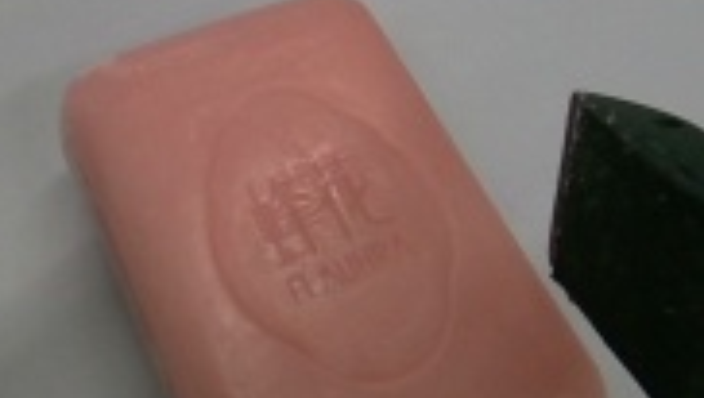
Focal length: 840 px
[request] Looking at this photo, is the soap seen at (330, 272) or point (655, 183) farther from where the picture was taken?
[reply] The soap seen at (330, 272).
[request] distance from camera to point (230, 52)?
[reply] 0.126 meters.
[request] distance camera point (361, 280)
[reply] 0.117 meters.
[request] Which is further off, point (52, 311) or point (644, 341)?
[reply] Point (52, 311).
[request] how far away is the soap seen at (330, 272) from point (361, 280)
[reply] 0.004 meters.
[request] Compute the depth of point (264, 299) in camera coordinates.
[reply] 0.113 meters.
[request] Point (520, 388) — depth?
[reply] 0.118 meters.
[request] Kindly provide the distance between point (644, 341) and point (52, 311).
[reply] 0.085 meters.
